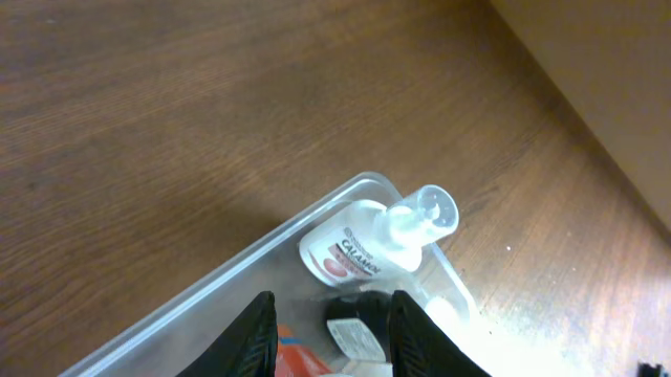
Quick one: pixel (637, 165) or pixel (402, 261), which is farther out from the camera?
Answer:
pixel (637, 165)
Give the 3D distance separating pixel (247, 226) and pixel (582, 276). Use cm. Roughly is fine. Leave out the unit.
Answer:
48
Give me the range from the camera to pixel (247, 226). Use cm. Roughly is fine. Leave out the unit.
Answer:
29
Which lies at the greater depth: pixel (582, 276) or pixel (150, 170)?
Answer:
pixel (582, 276)
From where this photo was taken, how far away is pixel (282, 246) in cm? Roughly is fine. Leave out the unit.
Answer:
30
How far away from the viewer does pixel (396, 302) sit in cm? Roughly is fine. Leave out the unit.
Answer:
9
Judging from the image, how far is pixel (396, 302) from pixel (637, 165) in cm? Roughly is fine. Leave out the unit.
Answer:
81
